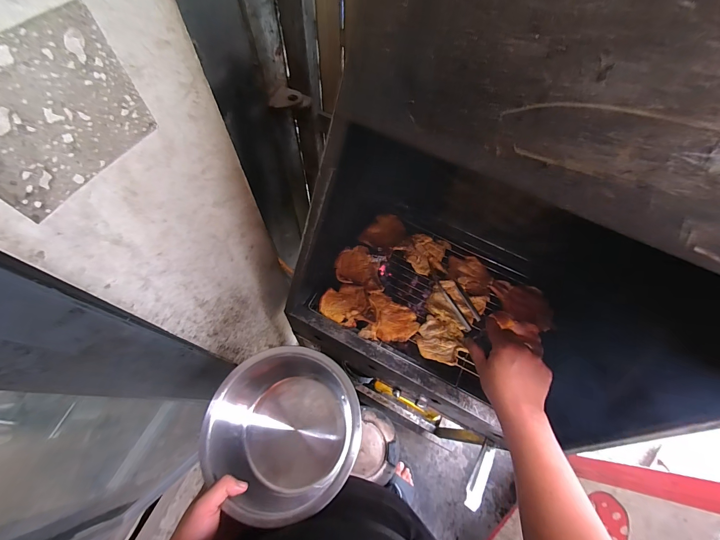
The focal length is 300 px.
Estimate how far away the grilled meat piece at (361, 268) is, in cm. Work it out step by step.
Opposite edges: (334, 266), (380, 266)
Physical size ~ 10.7 cm
Size in the image = 380 - 334 = 46 px
Depth = focal length * physical size / size in the image = 300 * 10.7 / 46 = 69.8 cm
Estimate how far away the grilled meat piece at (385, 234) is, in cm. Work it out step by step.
Opposite edges: (359, 236), (406, 236)
Physical size ~ 11.9 cm
Size in the image = 406 - 359 = 47 px
Depth = focal length * physical size / size in the image = 300 * 11.9 / 47 = 76.0 cm
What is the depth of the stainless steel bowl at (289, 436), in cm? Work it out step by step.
Opposite edges: (279, 346), (279, 527)
Physical size ~ 28.8 cm
Size in the image = 527 - 346 = 181 px
Depth = focal length * physical size / size in the image = 300 * 28.8 / 181 = 47.7 cm
